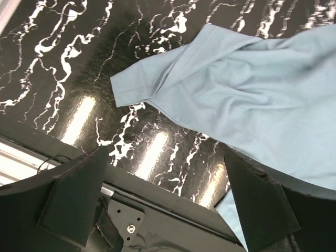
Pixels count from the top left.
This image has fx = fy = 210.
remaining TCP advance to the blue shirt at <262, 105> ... 9.4 in.
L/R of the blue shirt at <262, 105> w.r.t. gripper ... Right.
